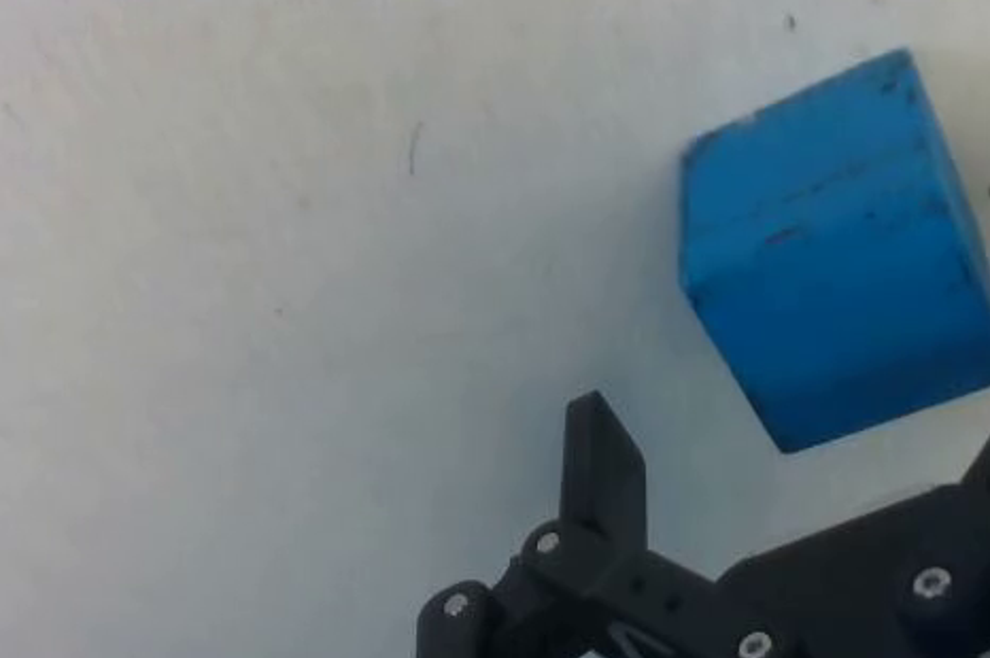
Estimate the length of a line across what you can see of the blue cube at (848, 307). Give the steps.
Actual size ≈ 6.7 cm
Edges: (772, 104), (890, 418)
Apparent size = √((890 - 772)² + (418 - 104)²) = 335 px
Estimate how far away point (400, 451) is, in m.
0.332
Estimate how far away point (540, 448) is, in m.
0.330
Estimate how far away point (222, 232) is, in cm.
28.7
